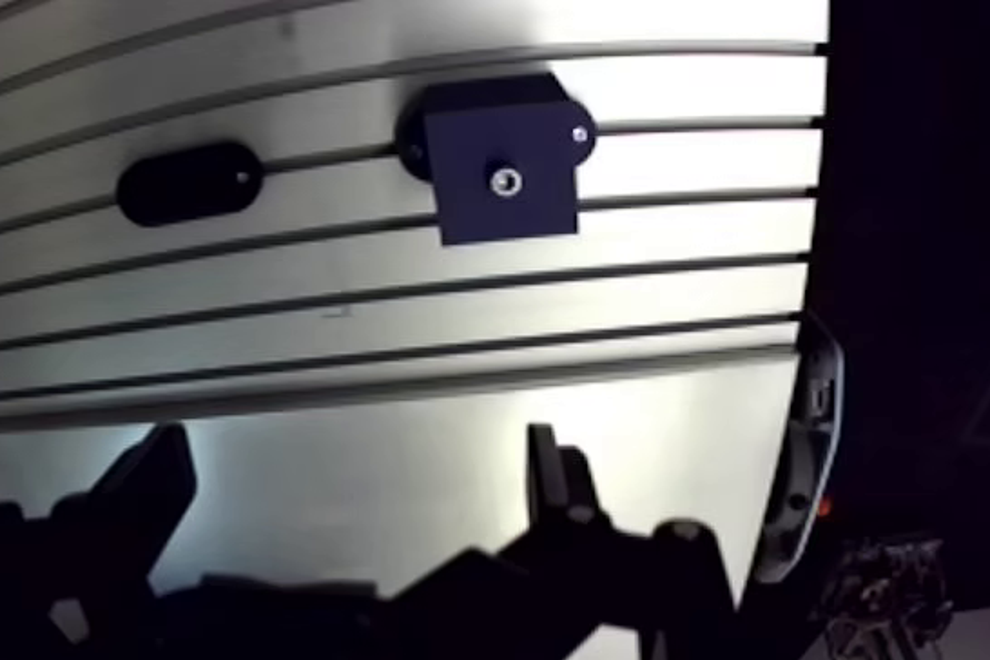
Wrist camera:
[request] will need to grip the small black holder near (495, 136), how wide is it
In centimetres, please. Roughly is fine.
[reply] 11
